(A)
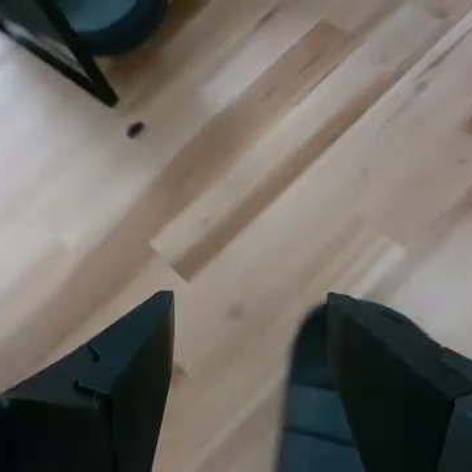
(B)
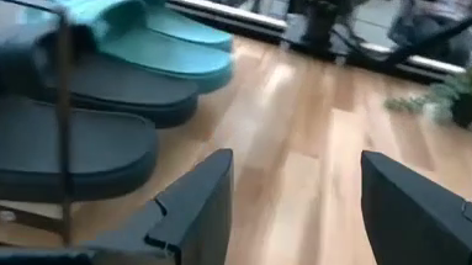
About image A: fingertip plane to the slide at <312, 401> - 10 centimetres
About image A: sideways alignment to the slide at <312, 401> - Right: 4 centimetres
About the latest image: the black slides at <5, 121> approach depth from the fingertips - 17 centimetres
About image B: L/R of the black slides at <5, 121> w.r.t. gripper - Left
